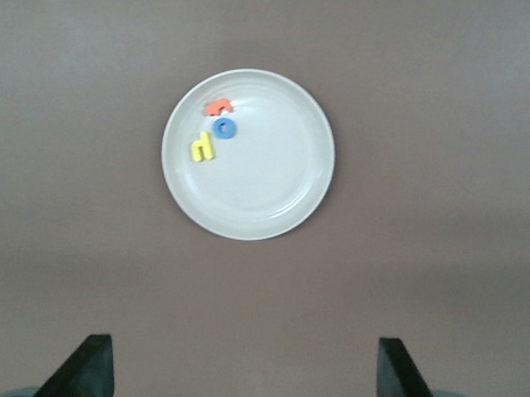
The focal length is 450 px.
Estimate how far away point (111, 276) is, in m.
0.580
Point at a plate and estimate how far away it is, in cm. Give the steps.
Pixel: (248, 149)
Opposite edges: (162, 154), (334, 154)
Apparent size = 334 - 162 = 172 px
Real size ≈ 20.0 cm
Distance from the camera = focal length × real size / apparent size = 450 × 20.0 / 172 = 52.3 cm
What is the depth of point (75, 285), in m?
0.585
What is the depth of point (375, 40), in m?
0.518
